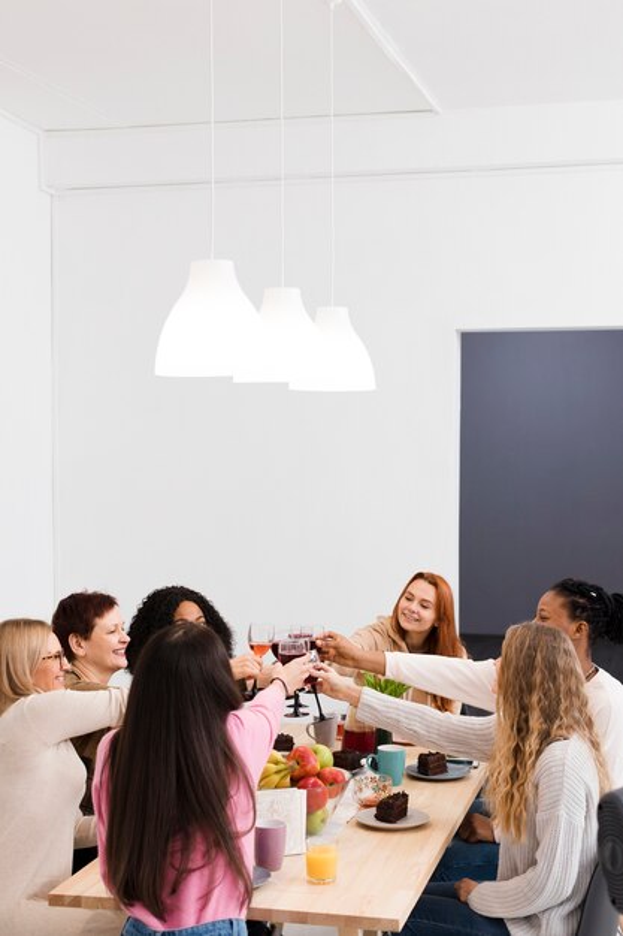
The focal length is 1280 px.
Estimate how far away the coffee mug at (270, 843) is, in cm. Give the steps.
Opposite edges: (270, 820), (270, 873)
Physical span ≈ 10.4 cm
Span in the image = 873 - 820 = 53 px
Depth = focal length · physical span / span in the image = 1280 · 10.4 / 53 = 251.2 cm
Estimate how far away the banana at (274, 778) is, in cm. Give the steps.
Opposite edges: (259, 780), (290, 780)
Physical span ≈ 6.7 cm
Span in the image = 290 - 259 = 31 px
Depth = focal length · physical span / span in the image = 1280 · 6.7 / 31 = 276.6 cm
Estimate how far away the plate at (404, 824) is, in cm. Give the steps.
Opposite edges: (355, 821), (429, 819)
Physical span ≈ 16.8 cm
Span in the image = √((429 - 355)² + (821 - 819)²) = 74 px
Depth = focal length · physical span / span in the image = 1280 · 16.8 / 74 = 290.6 cm
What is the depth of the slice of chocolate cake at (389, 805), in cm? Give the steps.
Opposite edges: (375, 807), (408, 807)
Physical span ≈ 7.3 cm
Span in the image = 408 - 375 = 33 px
Depth = focal length · physical span / span in the image = 1280 · 7.3 / 33 = 283.2 cm
